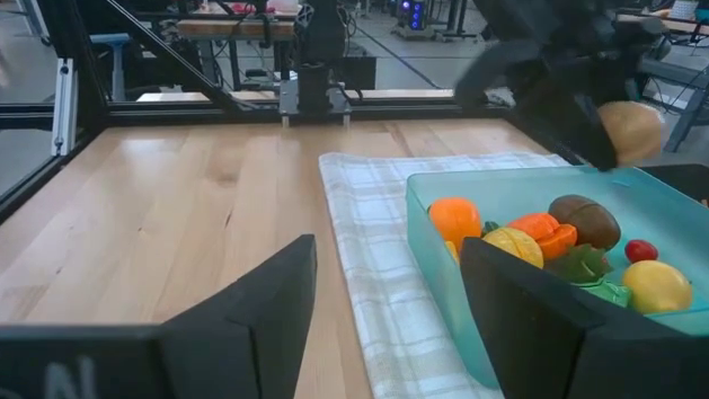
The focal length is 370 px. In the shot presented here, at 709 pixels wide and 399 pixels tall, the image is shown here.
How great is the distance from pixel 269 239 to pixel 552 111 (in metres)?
0.275

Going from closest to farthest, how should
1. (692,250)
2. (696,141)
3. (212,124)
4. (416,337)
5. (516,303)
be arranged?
(516,303), (416,337), (692,250), (212,124), (696,141)

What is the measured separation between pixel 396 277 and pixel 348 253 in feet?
0.170

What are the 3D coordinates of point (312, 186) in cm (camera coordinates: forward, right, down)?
(46.5, -5.3, -1.7)

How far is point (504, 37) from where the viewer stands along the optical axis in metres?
0.283

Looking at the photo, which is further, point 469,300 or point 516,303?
point 469,300

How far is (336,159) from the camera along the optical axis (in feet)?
1.641

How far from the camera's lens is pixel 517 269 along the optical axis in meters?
0.082

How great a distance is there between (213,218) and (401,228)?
20.5cm

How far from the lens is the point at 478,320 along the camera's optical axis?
94 mm

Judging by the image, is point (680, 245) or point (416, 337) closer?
point (416, 337)

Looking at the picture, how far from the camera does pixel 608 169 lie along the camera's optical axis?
0.258m

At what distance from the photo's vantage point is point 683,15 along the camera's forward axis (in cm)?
266.1

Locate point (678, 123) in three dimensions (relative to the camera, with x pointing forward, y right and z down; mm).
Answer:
(2672, 2389, -561)

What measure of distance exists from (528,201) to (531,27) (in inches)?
7.12

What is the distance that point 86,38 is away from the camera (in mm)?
532

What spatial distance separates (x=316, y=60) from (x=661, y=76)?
10.604 feet

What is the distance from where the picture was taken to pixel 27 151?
21.15 inches

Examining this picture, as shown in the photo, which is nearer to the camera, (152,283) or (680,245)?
(152,283)

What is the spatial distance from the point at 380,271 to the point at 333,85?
39.7 cm

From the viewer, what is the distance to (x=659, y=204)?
358 millimetres

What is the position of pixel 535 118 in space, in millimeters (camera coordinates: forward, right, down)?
(269, 134, -60)

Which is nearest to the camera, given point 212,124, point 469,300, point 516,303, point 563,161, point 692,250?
point 516,303
